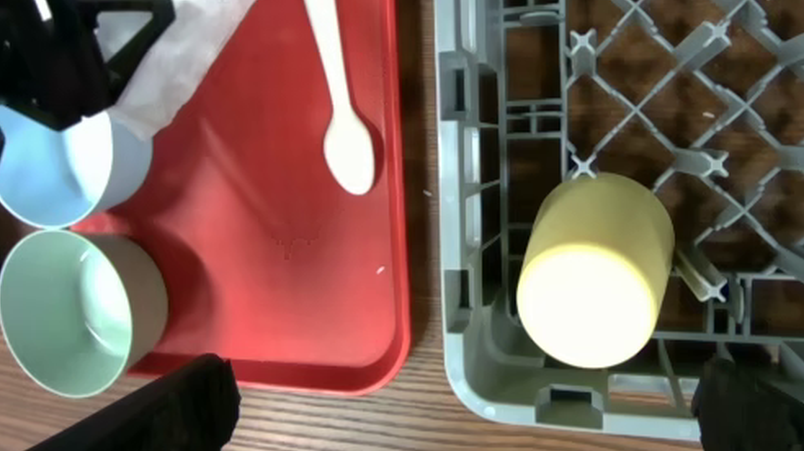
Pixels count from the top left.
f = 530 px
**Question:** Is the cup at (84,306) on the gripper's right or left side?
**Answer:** It's left for the cup at (84,306).

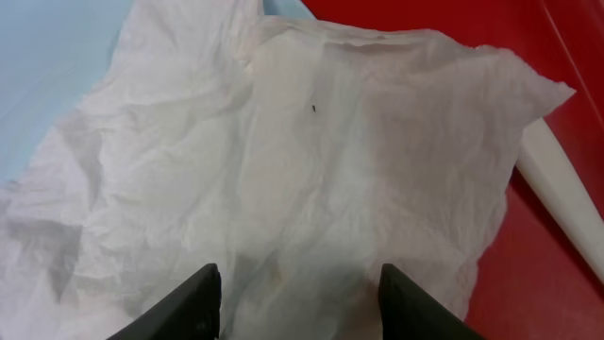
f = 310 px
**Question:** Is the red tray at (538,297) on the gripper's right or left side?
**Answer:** It's right for the red tray at (538,297).

